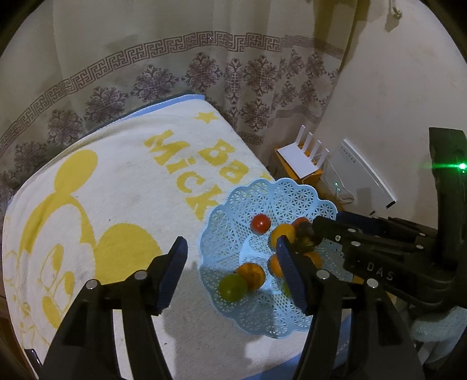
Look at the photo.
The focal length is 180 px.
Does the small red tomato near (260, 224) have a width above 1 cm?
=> Yes
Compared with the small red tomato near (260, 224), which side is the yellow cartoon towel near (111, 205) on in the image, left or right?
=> Left
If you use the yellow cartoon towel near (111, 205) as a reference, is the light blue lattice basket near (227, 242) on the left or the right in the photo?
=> Right
